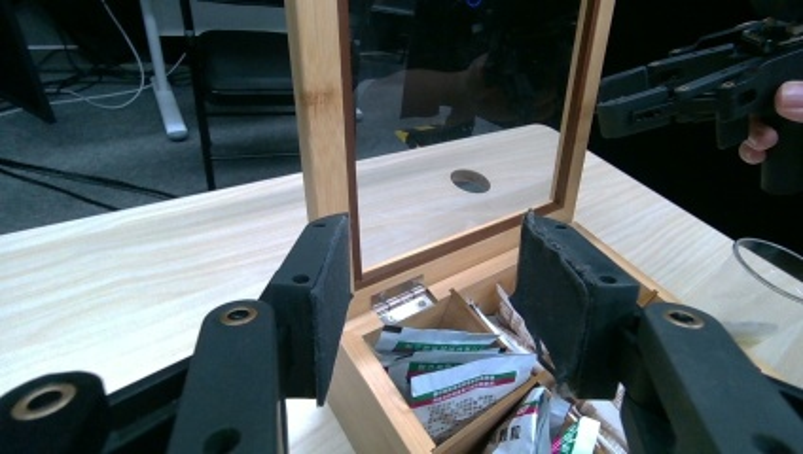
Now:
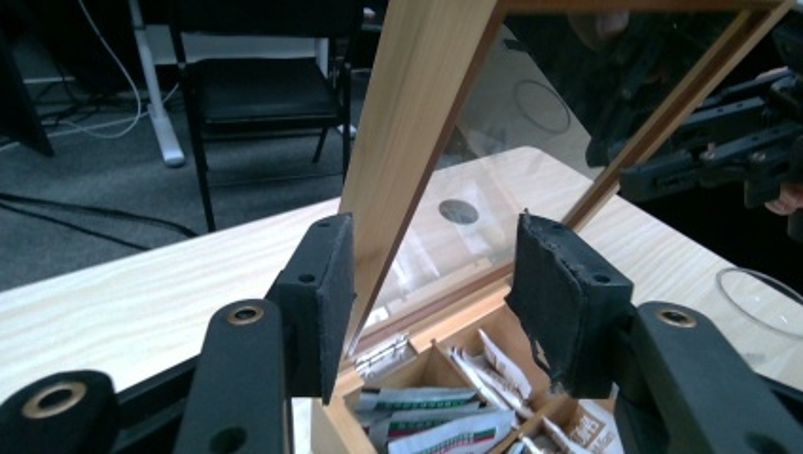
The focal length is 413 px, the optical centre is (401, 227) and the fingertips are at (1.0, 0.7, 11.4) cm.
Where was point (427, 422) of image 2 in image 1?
[446, 364]
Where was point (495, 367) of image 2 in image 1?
[510, 325]
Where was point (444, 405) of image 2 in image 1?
[464, 349]
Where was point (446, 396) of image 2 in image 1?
[465, 340]
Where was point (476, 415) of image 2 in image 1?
[498, 356]
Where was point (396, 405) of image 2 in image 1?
[417, 346]
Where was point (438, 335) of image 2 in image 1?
[456, 285]
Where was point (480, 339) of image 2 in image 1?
[497, 293]
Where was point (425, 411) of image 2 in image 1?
[445, 353]
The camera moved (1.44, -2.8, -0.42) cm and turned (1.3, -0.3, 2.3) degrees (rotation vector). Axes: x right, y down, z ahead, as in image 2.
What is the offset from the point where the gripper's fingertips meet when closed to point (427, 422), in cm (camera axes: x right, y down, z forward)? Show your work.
Same point in image 1: (446, 364)
Lens distortion: small
With the camera's turn undone = (446, 364) rotated by (-1.3, 0.3, -2.3) degrees = (454, 373)
Disparity in y = 373 - 422 = -49 px
Pixels from centre = 373 - 227 = 146 px
Depth = (focal length * move down - pixels from centre * move ahead) / disparity = (413 * (-2.8) - 146 * (-0.42)) / (-49) = (-1156.4 - (-61.32)) / (-49) = -1095.08 / (-49) = 22.3 cm
Right of the camera = (x - centre x) * depth / focal length = (427 - 401) * 22.3 / 413 = 1.4 cm
Down from the camera = (y - centre y) * depth / focal length = (422 - 227) * 22.3 / 413 = 10.5 cm
Offset = (right, down, depth) - fingertips = (1.4, 10.5, 22.3) - (1.0, 0.7, 11.4) = (0.4, 9.8, 10.9) cm
Between the fingers? no
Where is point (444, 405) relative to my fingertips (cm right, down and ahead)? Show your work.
Same point in image 1: (464, 349)
Lens distortion: small
With the camera's turn undone = (464, 349) rotated by (-1.3, 0.3, -2.3) degrees = (472, 357)
Disparity in y = 357 - 405 = -48 px
Pixels from centre = 357 - 227 = 130 px
Depth = (focal length * move down - pixels from centre * move ahead) / disparity = (413 * (-2.8) - 130 * (-0.42)) / (-48) = (-1156.4 - (-54.6)) / (-48) = -1101.8 / (-48) = 23.0 cm
Right of the camera = (x - centre x) * depth / focal length = (444 - 401) * 23.0 / 413 = 2.4 cm
Down from the camera = (y - centre y) * depth / focal length = (405 - 227) * 23.0 / 413 = 9.9 cm
Offset = (right, down, depth) - fingertips = (2.4, 9.9, 23.0) - (1.0, 0.7, 11.4) = (1.4, 9.2, 11.6) cm
Between the fingers? no
